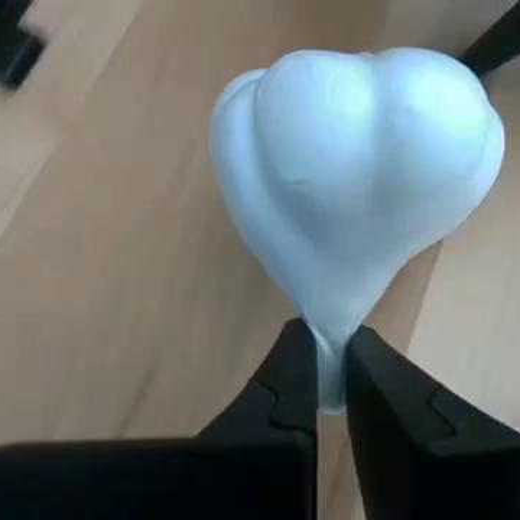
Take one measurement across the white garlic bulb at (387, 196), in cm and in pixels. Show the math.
True size ≈ 5.9 cm
Edges: (256, 258), (504, 141)
Size in the image = sqrt((504 - 256)^2 + (258 - 141)^2) = 274 px
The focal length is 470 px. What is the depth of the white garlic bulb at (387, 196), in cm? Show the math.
Distance from the camera = focal length * true size / size in the image = 470 * 5.9 / 274 = 10.1 cm
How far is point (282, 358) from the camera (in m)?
0.085
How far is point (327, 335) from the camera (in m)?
0.099
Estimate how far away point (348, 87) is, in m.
0.093
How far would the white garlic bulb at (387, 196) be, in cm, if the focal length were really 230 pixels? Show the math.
Distance from the camera = focal length * true size / size in the image = 230 * 5.9 / 274 = 5.0 cm
